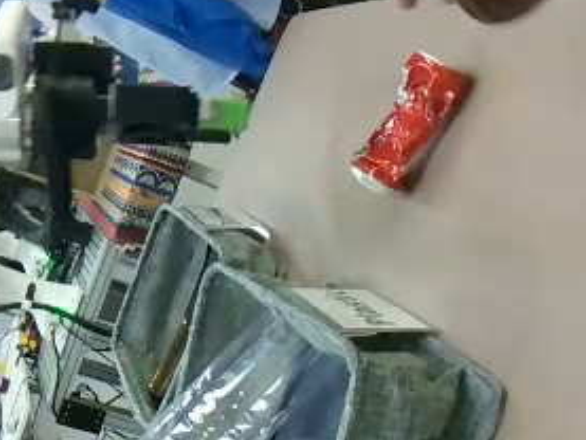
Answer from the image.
[INFO] the spot at pixel (138, 202) depth from viewpoint: 220.7 centimetres
[INFO] spatial distance the spot at pixel (235, 28) to the spot at pixel (108, 411): 177.1 centimetres
[INFO] closest between the spot at pixel (235, 28) and the spot at pixel (424, 405): the spot at pixel (424, 405)
[INFO] the spot at pixel (102, 106) camera range: 55.7 centimetres
[INFO] deeper of the spot at pixel (212, 295) and the spot at pixel (356, 66): the spot at pixel (356, 66)
[INFO] distance from camera to the spot at pixel (108, 411): 253.8 centimetres
[INFO] straight-line distance the spot at pixel (356, 66) to the spot at pixel (102, 106): 36.1 centimetres
